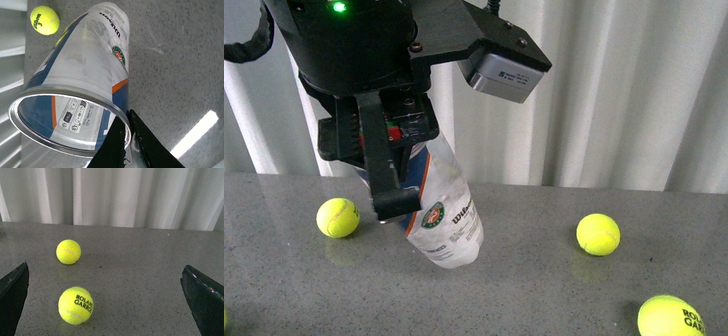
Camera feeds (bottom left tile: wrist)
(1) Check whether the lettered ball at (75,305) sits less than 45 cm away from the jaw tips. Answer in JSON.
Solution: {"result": true}
